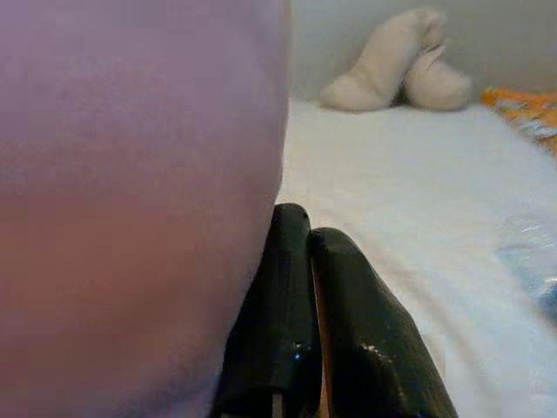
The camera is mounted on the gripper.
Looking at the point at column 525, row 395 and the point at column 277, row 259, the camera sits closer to the point at column 277, row 259.
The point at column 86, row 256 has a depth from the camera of 2.5 inches.
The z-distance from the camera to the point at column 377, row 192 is 23.0 inches.
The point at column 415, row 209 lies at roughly 20.7 inches from the camera.
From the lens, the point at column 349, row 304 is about 2.5 inches away.
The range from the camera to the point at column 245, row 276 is 2.5 inches.
